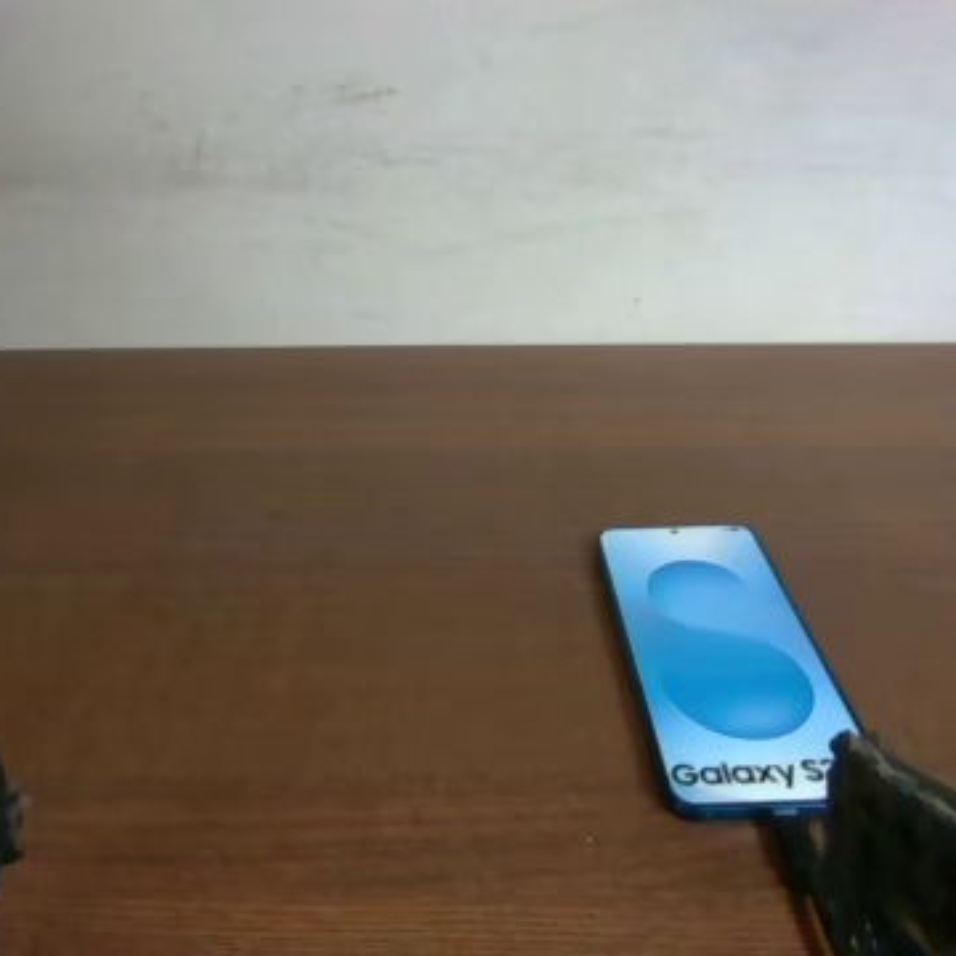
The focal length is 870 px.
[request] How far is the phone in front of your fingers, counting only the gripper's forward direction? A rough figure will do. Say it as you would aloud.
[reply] one hundred eighty-six millimetres
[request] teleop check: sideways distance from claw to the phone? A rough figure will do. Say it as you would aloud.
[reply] right one hundred sixteen millimetres
